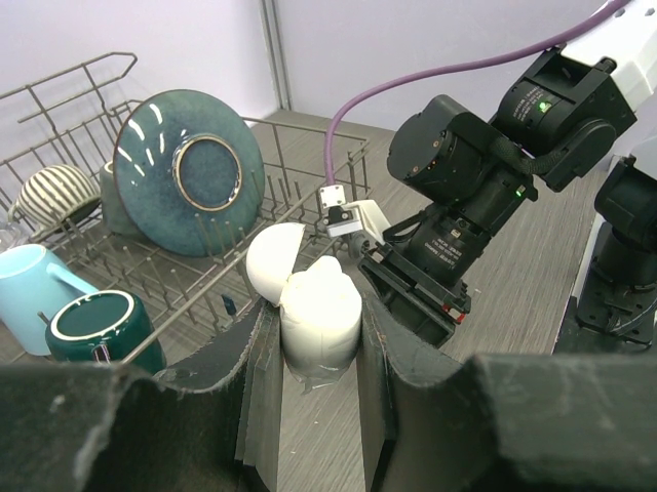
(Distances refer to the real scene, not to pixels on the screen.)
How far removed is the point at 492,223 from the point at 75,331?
0.36 meters

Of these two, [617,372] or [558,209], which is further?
[558,209]

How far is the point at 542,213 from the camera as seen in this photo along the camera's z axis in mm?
596

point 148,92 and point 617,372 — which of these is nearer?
point 617,372

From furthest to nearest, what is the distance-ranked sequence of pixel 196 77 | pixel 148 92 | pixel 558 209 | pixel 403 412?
pixel 196 77 > pixel 148 92 > pixel 558 209 > pixel 403 412

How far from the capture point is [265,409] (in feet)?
0.30

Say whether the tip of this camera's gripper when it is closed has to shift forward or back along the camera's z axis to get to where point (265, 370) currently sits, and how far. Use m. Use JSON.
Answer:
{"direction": "back", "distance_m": 0.061}

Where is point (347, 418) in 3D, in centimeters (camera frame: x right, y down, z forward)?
(1.7, 16.5, 38.7)

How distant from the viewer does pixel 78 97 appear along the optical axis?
639 millimetres

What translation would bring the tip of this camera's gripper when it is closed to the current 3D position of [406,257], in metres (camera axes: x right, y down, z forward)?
(0.069, -0.010, 0.199)

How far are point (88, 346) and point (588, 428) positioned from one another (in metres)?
0.38

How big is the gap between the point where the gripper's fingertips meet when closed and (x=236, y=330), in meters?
0.05

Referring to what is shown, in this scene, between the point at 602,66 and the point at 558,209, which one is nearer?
the point at 602,66

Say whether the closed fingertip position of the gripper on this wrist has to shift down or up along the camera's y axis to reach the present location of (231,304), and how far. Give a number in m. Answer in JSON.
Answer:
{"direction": "down", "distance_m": 0.033}

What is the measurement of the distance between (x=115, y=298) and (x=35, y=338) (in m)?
0.13

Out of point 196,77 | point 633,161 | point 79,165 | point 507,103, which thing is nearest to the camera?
point 507,103

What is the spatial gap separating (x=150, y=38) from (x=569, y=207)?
75.3 centimetres

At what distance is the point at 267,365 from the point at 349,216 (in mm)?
283

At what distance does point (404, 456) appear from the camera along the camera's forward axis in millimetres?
65

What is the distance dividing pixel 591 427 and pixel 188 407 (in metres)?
0.04

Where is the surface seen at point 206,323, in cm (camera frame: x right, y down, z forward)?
(-15.0, 9.2, 49.3)

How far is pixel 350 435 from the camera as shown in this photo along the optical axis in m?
0.38

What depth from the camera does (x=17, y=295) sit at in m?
0.40

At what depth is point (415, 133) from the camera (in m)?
0.29

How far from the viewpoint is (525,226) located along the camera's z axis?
0.58m

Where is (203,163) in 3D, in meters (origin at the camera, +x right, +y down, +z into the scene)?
(-0.154, -0.104, 0.492)

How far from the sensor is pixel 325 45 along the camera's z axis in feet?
2.86
